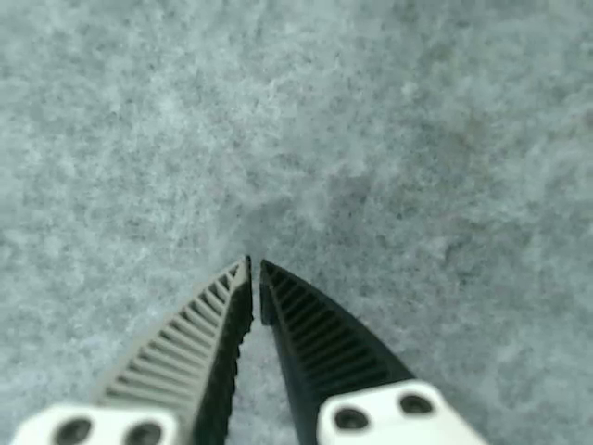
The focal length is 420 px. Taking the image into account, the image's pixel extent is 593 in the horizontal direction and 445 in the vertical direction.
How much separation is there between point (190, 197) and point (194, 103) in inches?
1.02

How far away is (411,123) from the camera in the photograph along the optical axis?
0.119m

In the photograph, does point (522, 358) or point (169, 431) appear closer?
point (169, 431)

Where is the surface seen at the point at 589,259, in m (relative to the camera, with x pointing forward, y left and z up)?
(0.130, -0.091, -0.011)

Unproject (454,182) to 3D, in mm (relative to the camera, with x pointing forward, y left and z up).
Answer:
(123, -46, 12)

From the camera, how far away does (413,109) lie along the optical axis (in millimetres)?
119

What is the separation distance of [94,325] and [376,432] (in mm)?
90

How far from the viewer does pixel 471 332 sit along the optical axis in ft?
0.428

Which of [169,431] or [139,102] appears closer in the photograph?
[169,431]

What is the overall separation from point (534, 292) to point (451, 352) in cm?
3.2

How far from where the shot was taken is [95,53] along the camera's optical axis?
0.362 feet

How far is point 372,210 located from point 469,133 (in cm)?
3.5

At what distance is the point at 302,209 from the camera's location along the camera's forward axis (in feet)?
0.396

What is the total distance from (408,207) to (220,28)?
72 mm

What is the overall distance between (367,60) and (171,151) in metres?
0.060

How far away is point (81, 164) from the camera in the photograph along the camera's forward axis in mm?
114

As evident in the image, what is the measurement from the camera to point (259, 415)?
0.131 m

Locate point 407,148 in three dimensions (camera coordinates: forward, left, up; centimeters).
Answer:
(12.0, -3.2, 2.2)

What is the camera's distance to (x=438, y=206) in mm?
123

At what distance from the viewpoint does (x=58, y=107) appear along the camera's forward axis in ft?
0.367
